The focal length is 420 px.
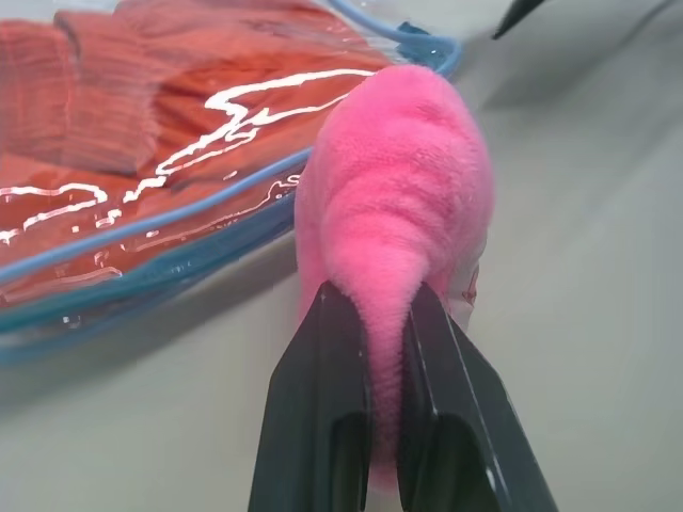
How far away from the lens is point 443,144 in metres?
0.083

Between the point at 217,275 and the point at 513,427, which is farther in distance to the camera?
the point at 217,275

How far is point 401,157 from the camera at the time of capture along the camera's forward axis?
0.082 meters

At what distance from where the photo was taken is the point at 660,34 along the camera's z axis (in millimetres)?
260

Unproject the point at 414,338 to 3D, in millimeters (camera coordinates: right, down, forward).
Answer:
(11, 12, 65)

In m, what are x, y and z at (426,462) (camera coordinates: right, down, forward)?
(0.012, 0.030, 0.061)

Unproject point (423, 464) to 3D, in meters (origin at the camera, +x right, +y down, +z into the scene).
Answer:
(0.012, 0.030, 0.061)

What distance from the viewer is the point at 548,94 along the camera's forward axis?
0.750 feet

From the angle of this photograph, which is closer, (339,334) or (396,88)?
(339,334)

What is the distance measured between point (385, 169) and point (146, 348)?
118mm

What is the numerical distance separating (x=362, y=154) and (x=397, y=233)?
0.064ft

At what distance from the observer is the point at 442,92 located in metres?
0.090

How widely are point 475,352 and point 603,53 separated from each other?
0.879 feet

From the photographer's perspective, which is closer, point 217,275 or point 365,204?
point 365,204

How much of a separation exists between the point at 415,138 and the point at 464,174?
0.040ft

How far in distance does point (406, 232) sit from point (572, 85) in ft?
0.710

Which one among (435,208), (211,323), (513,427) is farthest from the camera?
(211,323)

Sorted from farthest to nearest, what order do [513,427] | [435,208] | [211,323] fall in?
[211,323]
[435,208]
[513,427]

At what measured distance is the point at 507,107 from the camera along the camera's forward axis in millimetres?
221

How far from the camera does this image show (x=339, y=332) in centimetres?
6.6

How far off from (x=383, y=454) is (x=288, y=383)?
20mm

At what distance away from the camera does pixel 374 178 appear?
8.1 centimetres

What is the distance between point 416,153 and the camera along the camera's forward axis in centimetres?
8.1
